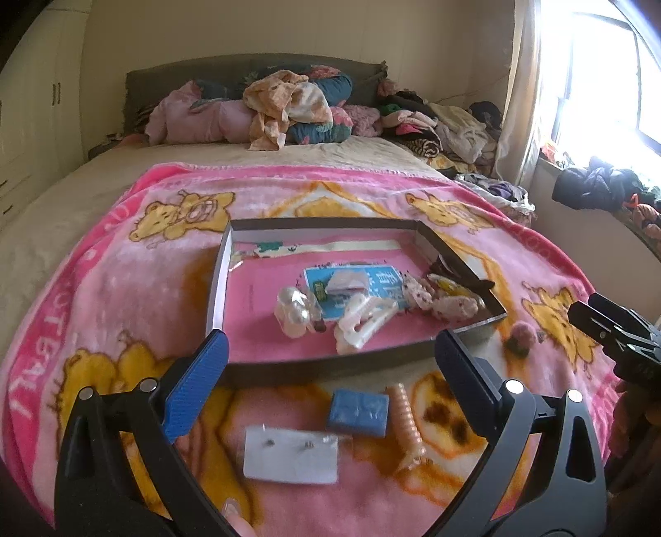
The estimated depth of the small blue box near 358,412 from the camera is 15.6 cm.
When the white earring card near 291,455 and the surface at 282,243 are compared by camera distance, the farther is the surface at 282,243.
The shallow grey box near 221,269 is more remote from the camera than the surface at 400,374 by 5.6 cm.
The direct distance between the small blue box near 358,412 and the shallow grey box near 221,269 works out to 20.3 cm.
The pink pompom near 521,338 sits 22.1 cm from the camera.
In terms of distance to the camera, between the surface at 239,119 and the white hair clip near 364,318 the larger belongs to the surface at 239,119.
Taking depth into account, the pink pompom near 521,338 and the white hair clip near 364,318 are 19.2 cm apart.
The z-distance from the camera to the surface at 475,447 is 14.8 cm.
